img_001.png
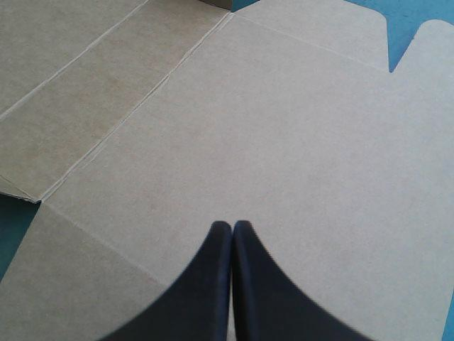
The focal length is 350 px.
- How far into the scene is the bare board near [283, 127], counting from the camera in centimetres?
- The camera is 30.9 cm from the bare board near [283, 127].
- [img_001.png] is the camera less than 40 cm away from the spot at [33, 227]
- Yes.
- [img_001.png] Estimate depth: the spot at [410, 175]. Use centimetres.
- 28.6 cm.
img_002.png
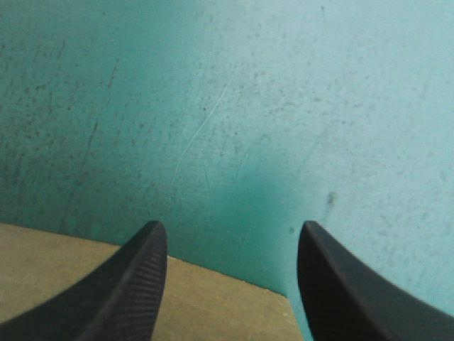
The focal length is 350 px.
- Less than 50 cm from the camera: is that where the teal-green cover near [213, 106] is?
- Yes.
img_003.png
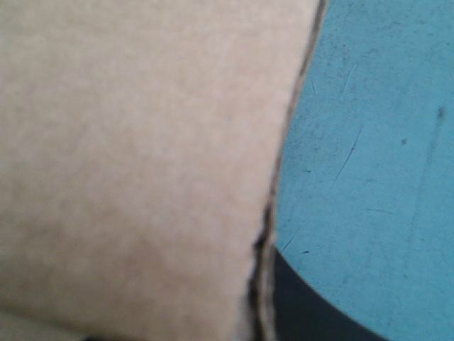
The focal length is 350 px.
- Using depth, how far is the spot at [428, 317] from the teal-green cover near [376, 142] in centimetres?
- It comes to 12.0 cm.
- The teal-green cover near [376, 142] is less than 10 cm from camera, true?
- No.
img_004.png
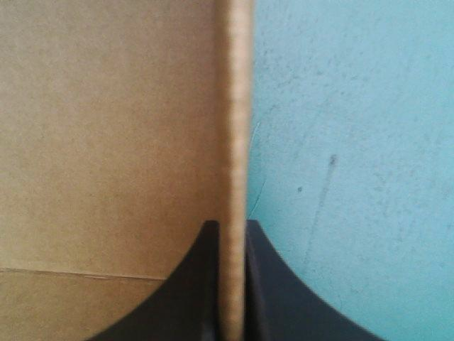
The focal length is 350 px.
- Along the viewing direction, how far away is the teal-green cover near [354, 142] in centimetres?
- The camera is 30.2 cm from the teal-green cover near [354, 142].
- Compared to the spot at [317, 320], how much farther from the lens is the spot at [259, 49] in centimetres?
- The spot at [259, 49] sits 24.2 cm further back.
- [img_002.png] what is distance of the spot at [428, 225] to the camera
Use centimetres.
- About 25.8 cm from the camera.
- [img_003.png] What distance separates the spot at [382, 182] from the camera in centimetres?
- 25.0 cm or so.
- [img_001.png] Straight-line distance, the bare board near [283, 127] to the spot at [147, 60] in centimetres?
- Somewhere around 15.5 cm.
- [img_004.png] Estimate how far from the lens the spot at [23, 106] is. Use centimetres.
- The camera is 16.4 cm from the spot at [23, 106].
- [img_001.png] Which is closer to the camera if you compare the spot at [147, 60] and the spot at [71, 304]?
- The spot at [71, 304] is nearer.
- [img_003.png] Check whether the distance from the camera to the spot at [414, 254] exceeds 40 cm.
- No.
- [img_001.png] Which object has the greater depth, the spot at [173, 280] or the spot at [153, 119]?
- The spot at [153, 119] is deeper.
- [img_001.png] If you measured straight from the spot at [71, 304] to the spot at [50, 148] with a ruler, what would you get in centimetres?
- Roughly 13.1 cm.
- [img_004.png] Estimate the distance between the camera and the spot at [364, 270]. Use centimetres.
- Maybe 29.8 cm.
